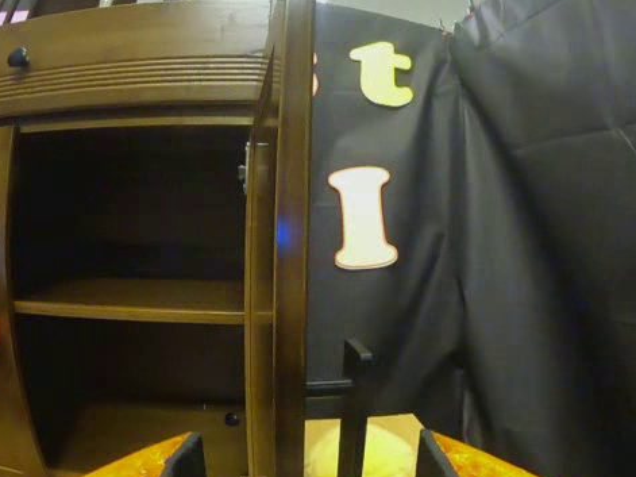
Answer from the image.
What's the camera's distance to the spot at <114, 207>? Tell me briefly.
It's roughly 70.2 centimeters from the lens.

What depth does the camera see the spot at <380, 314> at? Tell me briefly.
It's about 111.8 centimeters away.

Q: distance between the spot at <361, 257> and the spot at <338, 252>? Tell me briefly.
Estimated: 6.1 centimeters.

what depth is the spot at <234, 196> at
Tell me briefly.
Approximately 73.5 centimeters.

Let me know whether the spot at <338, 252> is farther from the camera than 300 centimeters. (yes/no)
no

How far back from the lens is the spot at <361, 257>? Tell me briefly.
It's about 112.0 centimeters away.

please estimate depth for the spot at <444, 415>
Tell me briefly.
I'd say 107.4 centimeters.

